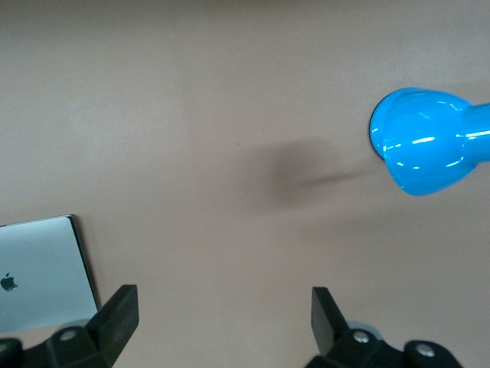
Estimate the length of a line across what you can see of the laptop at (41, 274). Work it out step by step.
Real size: about 21.2 cm
Edge pixels: (33, 221), (50, 325)
Size in the image = sqrt((50 - 33)^2 + (325 - 221)^2) = 105 px
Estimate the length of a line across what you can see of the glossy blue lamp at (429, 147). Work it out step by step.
Real size: about 10.9 cm
Edge pixels: (429, 90), (429, 193)
Size in the image = 193 - 90 = 103 px
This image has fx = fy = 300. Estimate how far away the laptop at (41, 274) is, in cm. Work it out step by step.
Distance from the camera = focal length * real size / size in the image = 300 * 21.2 / 105 = 60.6 cm
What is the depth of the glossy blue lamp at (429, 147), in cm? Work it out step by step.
Distance from the camera = focal length * real size / size in the image = 300 * 10.9 / 103 = 31.7 cm
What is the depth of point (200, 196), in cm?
55.3
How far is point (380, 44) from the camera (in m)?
0.52
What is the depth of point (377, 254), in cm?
57.3
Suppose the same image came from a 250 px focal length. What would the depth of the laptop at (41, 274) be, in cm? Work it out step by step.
Distance from the camera = focal length * real size / size in the image = 250 * 21.2 / 105 = 50.5 cm
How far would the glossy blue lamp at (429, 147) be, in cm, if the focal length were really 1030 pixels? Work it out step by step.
Distance from the camera = focal length * real size / size in the image = 1030 * 10.9 / 103 = 109.0 cm
